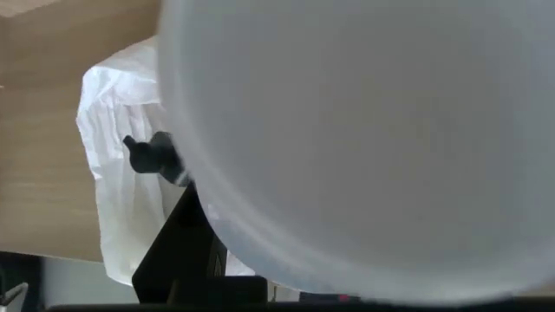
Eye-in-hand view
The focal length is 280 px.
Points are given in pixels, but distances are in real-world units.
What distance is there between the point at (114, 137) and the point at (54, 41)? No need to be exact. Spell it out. Thirty-one centimetres.
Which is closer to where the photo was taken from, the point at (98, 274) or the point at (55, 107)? The point at (55, 107).
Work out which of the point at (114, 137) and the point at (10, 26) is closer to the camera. The point at (114, 137).
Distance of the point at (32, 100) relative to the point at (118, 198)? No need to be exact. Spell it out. Thirty-two centimetres.
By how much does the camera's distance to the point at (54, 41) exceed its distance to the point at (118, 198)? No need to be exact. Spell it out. Twelve centimetres.
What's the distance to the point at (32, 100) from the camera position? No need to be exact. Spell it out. Fifty-four centimetres.
